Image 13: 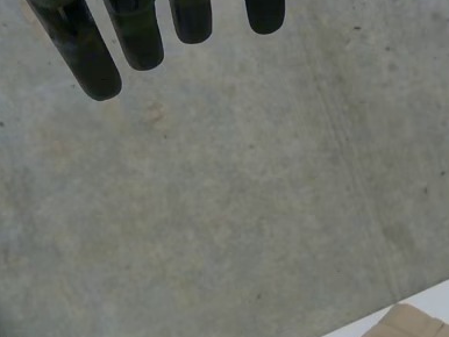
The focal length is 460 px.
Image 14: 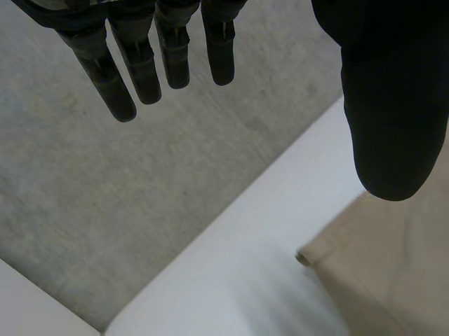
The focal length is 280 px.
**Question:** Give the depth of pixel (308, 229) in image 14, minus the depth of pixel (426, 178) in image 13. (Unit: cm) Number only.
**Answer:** -28.6

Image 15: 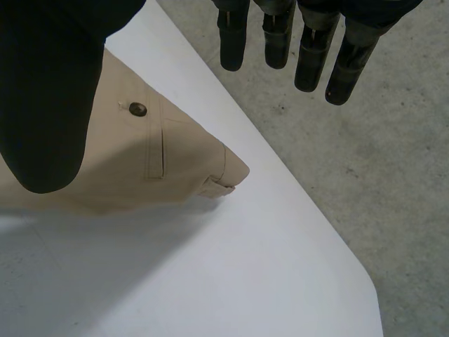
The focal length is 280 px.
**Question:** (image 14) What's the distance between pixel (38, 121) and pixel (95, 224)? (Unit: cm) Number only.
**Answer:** 24.5

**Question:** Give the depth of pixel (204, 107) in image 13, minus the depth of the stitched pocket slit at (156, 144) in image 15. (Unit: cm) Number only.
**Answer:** 44.2

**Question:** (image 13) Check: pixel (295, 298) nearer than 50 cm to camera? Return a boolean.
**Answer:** False

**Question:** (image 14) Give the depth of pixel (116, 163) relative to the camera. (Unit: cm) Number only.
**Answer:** 60.6

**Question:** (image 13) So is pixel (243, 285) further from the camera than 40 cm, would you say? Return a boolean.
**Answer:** True

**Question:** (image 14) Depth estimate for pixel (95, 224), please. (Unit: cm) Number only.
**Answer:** 60.7

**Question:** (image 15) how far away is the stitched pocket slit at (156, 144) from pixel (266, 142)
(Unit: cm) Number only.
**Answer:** 45.1

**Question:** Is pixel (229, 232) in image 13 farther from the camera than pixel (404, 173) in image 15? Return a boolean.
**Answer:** True

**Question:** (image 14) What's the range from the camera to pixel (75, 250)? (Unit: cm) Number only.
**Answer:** 60.2

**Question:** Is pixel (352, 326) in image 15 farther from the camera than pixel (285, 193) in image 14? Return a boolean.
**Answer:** False

